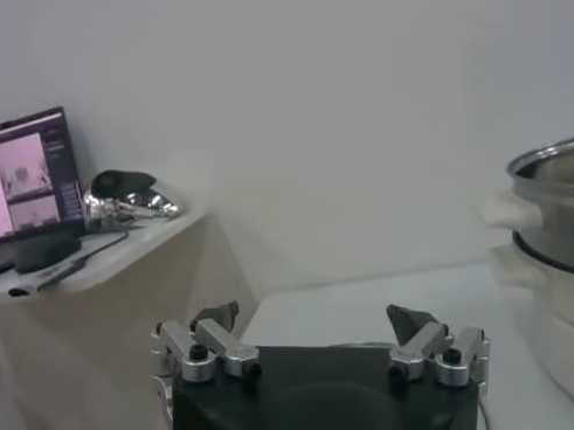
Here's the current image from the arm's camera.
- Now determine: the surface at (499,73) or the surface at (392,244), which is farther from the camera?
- The surface at (392,244)
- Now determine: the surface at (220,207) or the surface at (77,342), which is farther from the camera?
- The surface at (77,342)
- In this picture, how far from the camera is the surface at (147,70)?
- 74.7 centimetres
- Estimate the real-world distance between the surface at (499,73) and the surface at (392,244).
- 34.4 centimetres
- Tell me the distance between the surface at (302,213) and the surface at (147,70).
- 40.4 centimetres
